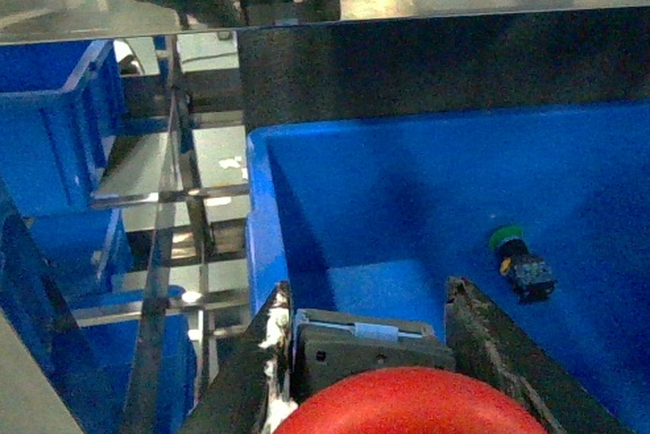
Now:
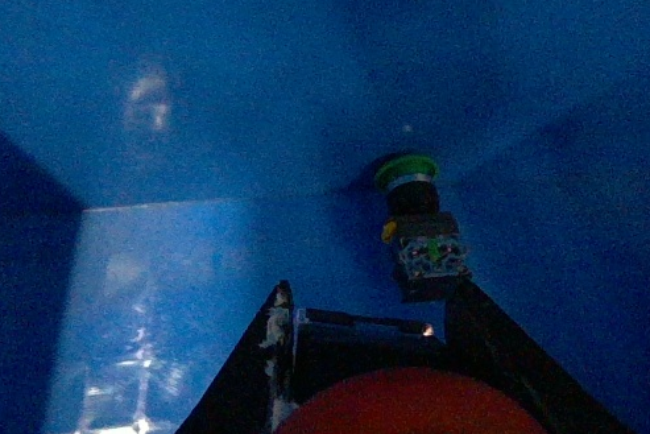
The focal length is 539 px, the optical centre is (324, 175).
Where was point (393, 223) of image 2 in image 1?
[508, 259]
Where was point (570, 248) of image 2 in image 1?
[602, 272]
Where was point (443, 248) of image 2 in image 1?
[538, 270]
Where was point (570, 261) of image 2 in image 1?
[604, 279]
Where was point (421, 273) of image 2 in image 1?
[530, 282]
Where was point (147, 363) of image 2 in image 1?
hidden
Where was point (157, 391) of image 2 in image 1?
hidden
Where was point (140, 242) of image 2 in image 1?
[364, 281]
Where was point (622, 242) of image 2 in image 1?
[632, 267]
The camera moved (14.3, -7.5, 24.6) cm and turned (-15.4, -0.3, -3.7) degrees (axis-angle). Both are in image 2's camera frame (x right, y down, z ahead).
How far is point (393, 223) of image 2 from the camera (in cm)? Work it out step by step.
Match in image 1: (508, 259)
Lens distortion: small
Corrected for the turn = (508, 259) rotated by (15.4, 0.3, 3.7) degrees = (509, 125)
Parallax in x = 509 - 393 = 116 px
Pixels from centre = 509 - 324 = 185 px
Depth = (focal length * move right - pixels from centre * move ahead) / parallax = (539 * 14.3 - 185 * 24.6) / 116 = (7707.7 - 4551) / 116 = 3156.7 / 116 = 27.2 cm
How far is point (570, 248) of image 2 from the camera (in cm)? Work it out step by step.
Match in image 1: (602, 272)
Lens distortion: small
Corrected for the turn = (602, 272) rotated by (15.4, 0.3, 3.7) degrees = (599, 144)
Parallax in y = 144 - 248 = -104 px
Pixels from centre = 144 - 175 = -31 px
Depth = (focal length * move down - pixels from centre * move ahead) / parallax = (539 * (-7.5) - (-31) * 24.6) / (-104) = (-4042.5 - (-762.6)) / (-104) = -3279.9 / (-104) = 31.5 cm
